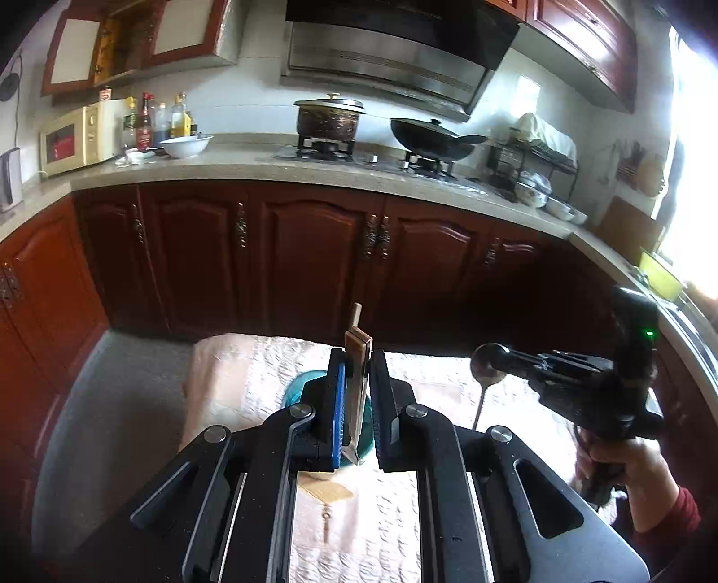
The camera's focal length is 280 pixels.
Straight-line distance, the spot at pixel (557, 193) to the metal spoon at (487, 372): 153.9 cm.
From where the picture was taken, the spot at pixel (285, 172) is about 68.8 cm away.
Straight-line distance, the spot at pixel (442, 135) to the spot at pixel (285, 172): 52.8 cm.
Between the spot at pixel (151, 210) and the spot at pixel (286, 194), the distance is 47.7 cm.
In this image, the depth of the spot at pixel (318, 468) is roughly 6.5 cm.
